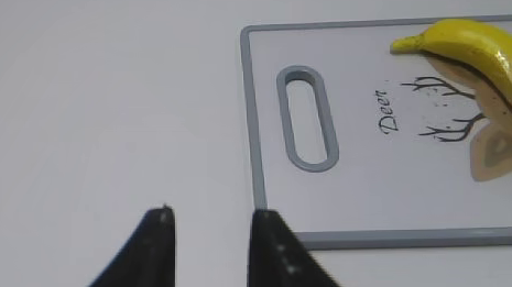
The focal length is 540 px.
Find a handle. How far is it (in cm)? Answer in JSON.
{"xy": [293, 74], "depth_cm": 47.2}
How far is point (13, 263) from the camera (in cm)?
37.5
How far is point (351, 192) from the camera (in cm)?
39.0
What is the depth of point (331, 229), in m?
0.37
